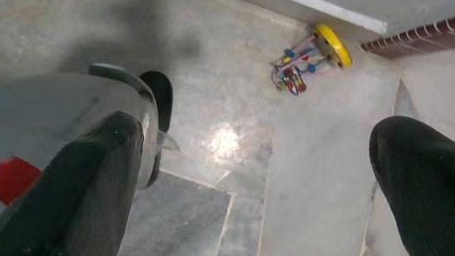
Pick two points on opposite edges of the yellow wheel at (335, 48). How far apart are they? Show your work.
Real span ≈ 8.3 cm
Edges: (319, 24), (348, 67)
Span in pixels = sqrt((348 - 319)^2 + (67 - 24)^2) = 52 px
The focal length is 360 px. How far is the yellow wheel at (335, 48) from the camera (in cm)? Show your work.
Depth = focal length * real span / span in pixels = 360 * 8.3 / 52 = 57.5 cm
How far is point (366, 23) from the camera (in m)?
0.559
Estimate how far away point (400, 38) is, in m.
0.531
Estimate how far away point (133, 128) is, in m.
0.096
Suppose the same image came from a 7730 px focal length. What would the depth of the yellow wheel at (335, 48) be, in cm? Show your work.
Depth = focal length * real span / span in pixels = 7730 * 8.3 / 52 = 1233.8 cm
